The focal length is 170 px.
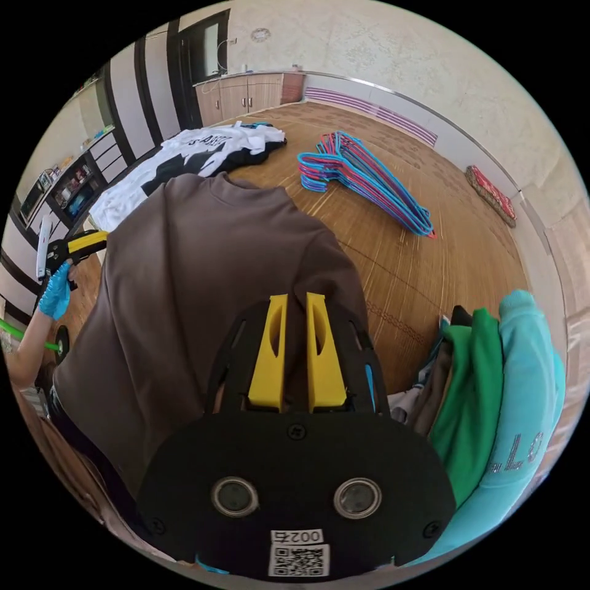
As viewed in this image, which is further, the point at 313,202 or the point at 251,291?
the point at 313,202

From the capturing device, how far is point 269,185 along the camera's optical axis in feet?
1.234

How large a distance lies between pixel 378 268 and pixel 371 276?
0.029 m

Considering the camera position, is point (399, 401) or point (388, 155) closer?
point (399, 401)

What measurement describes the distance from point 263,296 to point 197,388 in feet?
0.519

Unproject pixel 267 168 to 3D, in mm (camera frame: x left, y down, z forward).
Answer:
(88, -377, 411)

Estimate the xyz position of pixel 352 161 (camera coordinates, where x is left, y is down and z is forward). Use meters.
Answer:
(-0.187, -0.468, 0.457)

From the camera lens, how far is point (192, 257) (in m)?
0.256

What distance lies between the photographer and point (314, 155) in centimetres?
32.2

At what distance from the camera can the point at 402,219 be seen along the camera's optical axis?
13.43 inches

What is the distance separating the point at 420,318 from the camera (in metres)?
0.296

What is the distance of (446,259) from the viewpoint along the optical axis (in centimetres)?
37.2

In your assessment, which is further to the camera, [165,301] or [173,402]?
[165,301]

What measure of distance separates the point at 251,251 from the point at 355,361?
0.243m

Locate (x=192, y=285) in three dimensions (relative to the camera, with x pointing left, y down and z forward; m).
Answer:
(0.162, -0.021, 0.237)

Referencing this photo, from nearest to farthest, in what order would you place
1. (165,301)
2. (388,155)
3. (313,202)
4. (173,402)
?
1. (173,402)
2. (165,301)
3. (313,202)
4. (388,155)

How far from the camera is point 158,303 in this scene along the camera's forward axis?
0.220 metres

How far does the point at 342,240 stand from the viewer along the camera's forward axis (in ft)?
1.102

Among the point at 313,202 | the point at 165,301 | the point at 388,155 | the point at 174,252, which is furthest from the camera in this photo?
the point at 388,155

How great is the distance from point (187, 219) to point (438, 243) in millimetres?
652

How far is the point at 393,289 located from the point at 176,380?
40.4 cm

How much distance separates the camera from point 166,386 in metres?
0.182

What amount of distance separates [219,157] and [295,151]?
26.9cm
